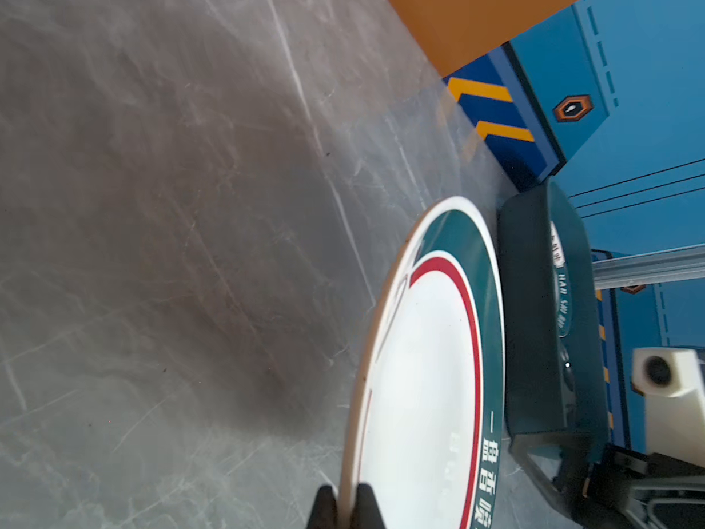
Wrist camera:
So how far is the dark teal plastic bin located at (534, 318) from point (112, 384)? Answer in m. 0.444 meters
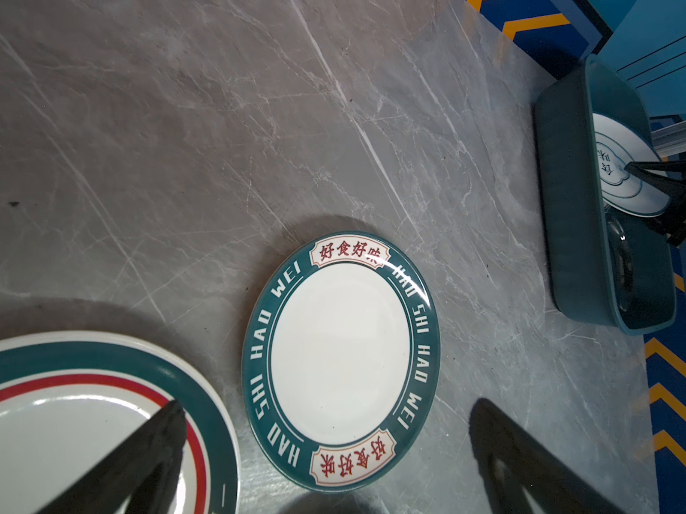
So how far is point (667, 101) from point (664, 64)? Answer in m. 0.117 meters
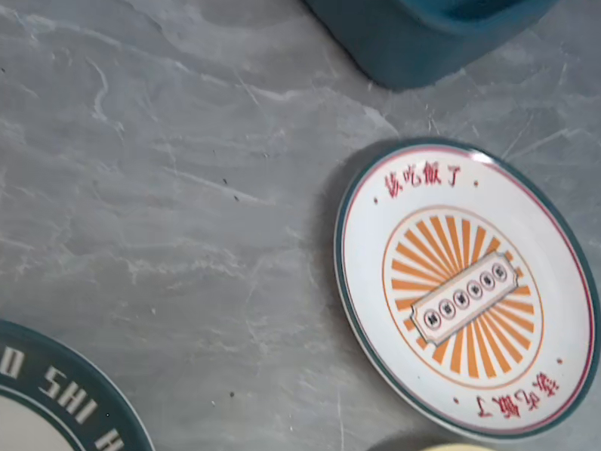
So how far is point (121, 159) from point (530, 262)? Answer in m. 0.265 meters
